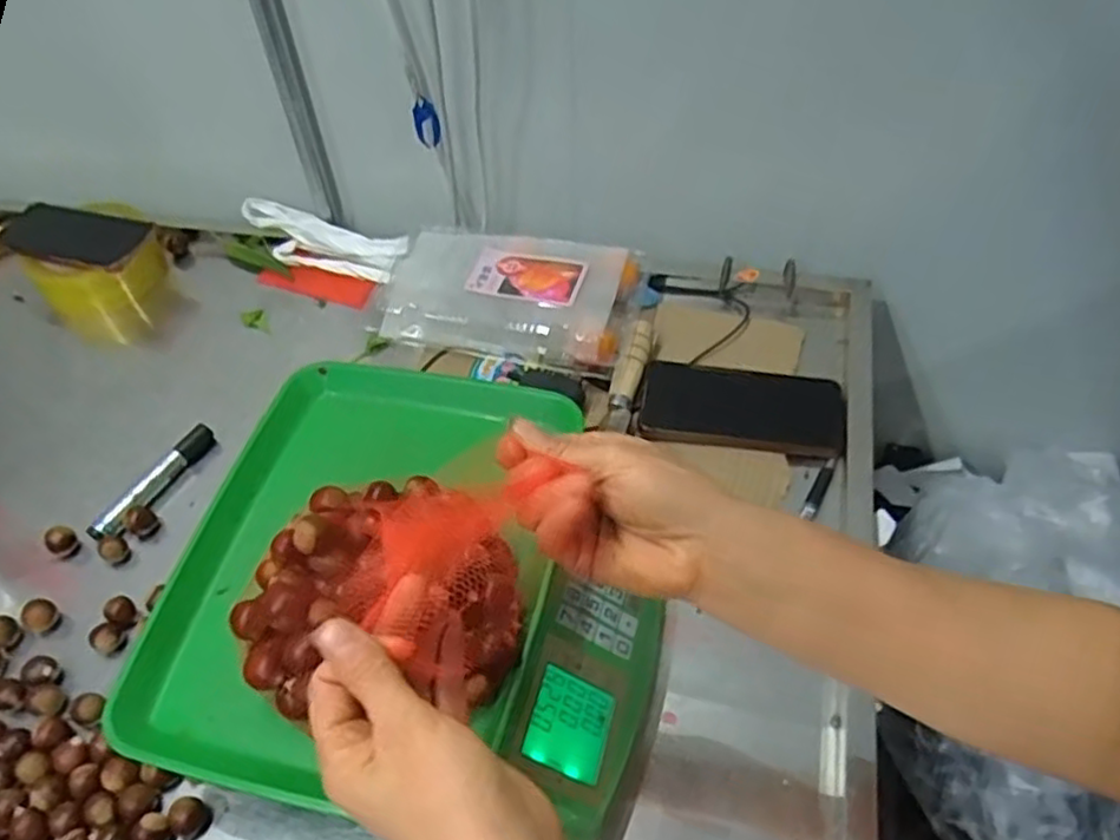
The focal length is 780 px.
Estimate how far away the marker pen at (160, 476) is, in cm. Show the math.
Edges: (94, 540), (212, 429)
Actual size parallel to the image plane ≈ 13.6 cm
Size in pixels = √((212 - 94)² + (540 - 429)²) = 162 px
Depth = focal length × actual size / size in pixels = 780 × 13.6 / 162 = 65.5 cm
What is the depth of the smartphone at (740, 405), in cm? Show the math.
Edges: (636, 401), (847, 424)
Actual size parallel to the image plane ≈ 17.8 cm
Size in pixels = √((847 - 636)² + (424 - 401)²) = 212 px
Depth = focal length × actual size / size in pixels = 780 × 17.8 / 212 = 65.5 cm
